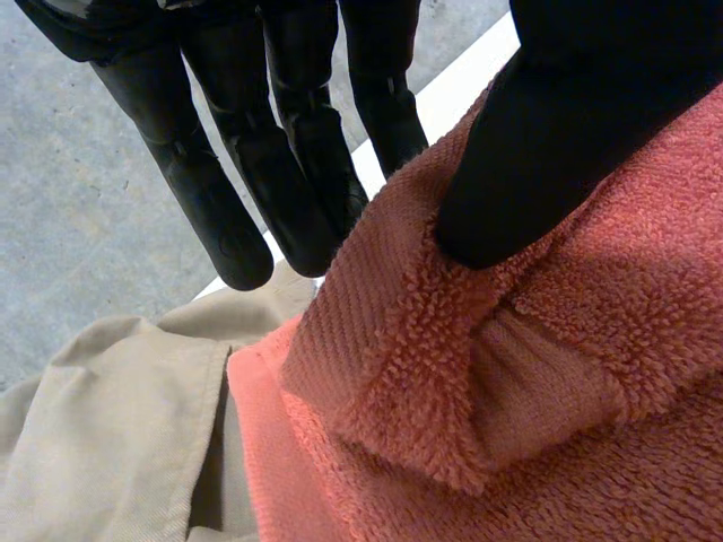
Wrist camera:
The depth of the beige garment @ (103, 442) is 7 inches.
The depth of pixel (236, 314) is 11 inches.
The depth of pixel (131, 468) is 6 inches.
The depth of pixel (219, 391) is 7 inches.
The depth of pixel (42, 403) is 9 inches.
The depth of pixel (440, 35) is 24 inches.
